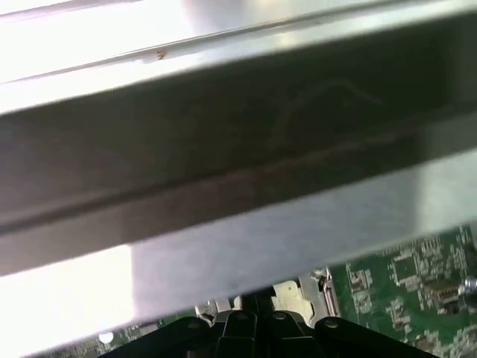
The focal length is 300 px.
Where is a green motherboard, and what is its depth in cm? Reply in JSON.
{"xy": [398, 291], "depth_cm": 19.0}
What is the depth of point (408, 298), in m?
0.19
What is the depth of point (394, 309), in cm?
19.0
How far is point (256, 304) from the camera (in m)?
0.14
